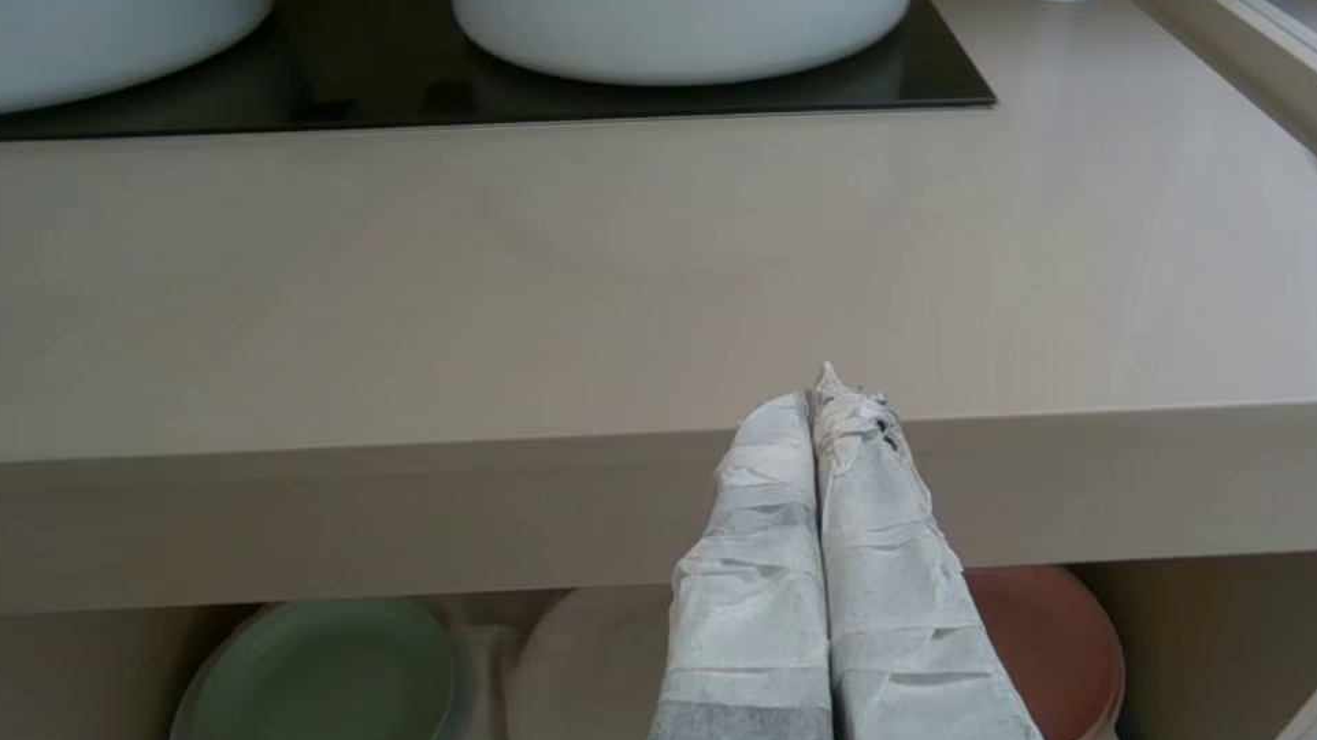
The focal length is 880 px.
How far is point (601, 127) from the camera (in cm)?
48.5
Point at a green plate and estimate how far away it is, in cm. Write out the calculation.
Position in the image: (330, 683)
Endpoints: (195, 711), (450, 704)
Size in the image = √((450 − 195)² + (711 − 704)²) = 255 px
Real size ≈ 20.2 cm
Depth = focal length × real size / size in the image = 880 × 20.2 / 255 = 69.7 cm
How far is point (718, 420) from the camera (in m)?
0.31
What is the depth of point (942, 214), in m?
0.41
